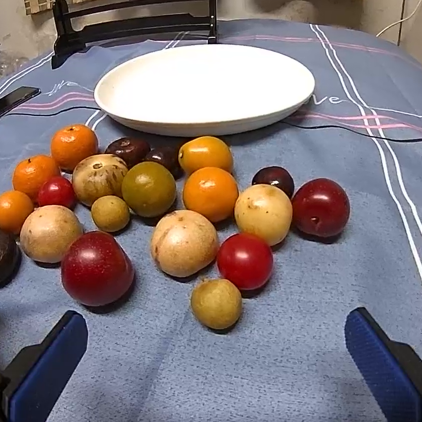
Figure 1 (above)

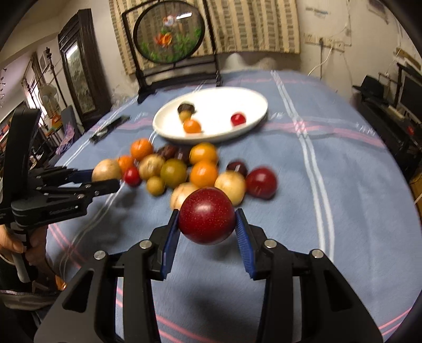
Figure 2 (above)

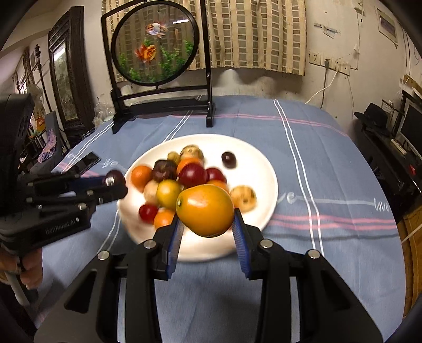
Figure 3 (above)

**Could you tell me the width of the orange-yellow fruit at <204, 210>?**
3.6 cm

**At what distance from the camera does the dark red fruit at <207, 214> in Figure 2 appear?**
9.4 cm

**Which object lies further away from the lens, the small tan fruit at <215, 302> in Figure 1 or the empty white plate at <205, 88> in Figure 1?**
The empty white plate

